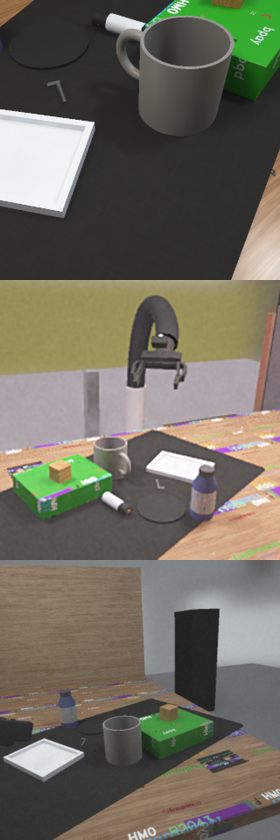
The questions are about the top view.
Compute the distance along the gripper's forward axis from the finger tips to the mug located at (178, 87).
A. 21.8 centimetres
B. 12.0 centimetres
A
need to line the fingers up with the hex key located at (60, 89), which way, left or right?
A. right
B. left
B
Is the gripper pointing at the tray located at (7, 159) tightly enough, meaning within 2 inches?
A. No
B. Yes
A
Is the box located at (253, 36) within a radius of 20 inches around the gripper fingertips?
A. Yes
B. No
A
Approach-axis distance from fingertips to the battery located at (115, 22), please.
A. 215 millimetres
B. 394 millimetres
B
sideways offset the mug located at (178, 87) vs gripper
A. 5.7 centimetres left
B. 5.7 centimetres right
B
